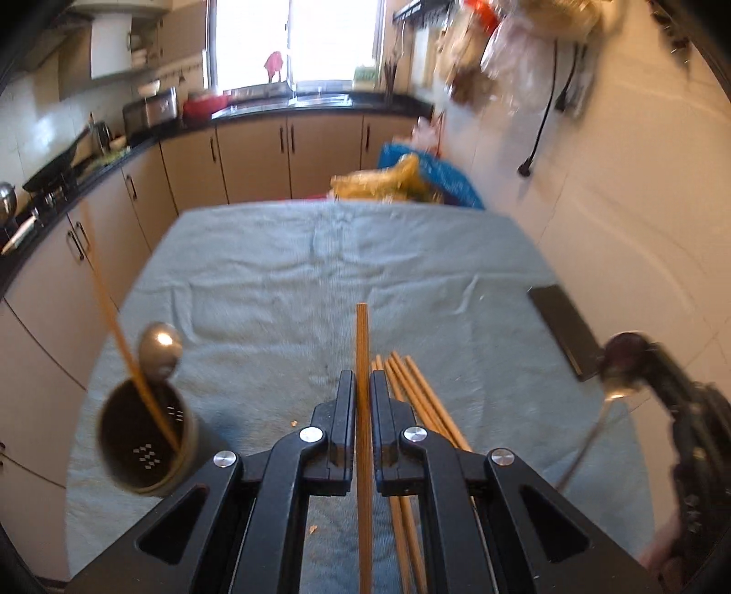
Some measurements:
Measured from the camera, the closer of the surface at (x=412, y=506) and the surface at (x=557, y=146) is the surface at (x=412, y=506).
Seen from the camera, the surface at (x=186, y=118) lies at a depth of 44.9 in.
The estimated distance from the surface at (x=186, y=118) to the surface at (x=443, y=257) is 68.2 in.
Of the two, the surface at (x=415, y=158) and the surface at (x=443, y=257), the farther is the surface at (x=415, y=158).
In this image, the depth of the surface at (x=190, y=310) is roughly 12.2 in.
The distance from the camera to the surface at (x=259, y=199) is 55.9 in.
